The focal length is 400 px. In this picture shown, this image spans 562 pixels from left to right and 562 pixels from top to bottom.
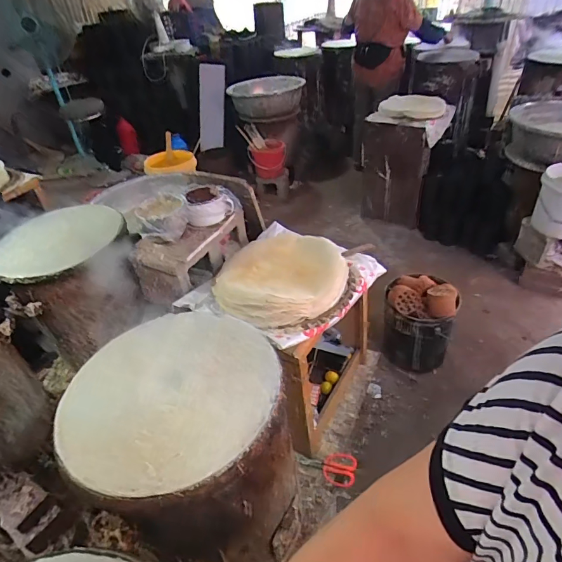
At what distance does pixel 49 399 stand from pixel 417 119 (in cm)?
210.7

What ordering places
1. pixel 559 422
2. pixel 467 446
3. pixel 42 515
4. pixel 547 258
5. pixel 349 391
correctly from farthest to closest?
pixel 547 258, pixel 349 391, pixel 42 515, pixel 467 446, pixel 559 422

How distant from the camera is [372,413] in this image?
1539mm

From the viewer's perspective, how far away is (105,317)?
124.3 cm

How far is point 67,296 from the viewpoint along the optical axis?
1183 millimetres

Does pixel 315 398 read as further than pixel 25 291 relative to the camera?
Yes

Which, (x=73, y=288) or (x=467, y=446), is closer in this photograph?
(x=467, y=446)

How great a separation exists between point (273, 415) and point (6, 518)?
37.24 inches

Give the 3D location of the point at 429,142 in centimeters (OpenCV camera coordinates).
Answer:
(79.7, -74.6, 213.5)

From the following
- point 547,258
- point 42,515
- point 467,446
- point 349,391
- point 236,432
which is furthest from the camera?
point 547,258

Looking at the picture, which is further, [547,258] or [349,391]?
[547,258]

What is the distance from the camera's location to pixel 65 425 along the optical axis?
0.645 metres

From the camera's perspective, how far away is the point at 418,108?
7.231 ft

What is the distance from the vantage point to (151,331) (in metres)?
0.775

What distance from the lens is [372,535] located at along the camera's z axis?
0.333 metres

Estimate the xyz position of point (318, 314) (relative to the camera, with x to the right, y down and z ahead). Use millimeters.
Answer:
(100, 90, 1048)

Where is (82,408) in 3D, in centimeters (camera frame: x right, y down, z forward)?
(-33.4, 21.4, 66.8)

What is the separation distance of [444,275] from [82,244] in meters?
1.672

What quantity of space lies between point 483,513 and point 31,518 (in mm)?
1239

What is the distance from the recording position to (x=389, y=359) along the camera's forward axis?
5.720 ft

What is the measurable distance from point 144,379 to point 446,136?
2124 mm

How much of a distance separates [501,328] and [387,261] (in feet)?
2.328

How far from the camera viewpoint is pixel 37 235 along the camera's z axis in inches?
48.52
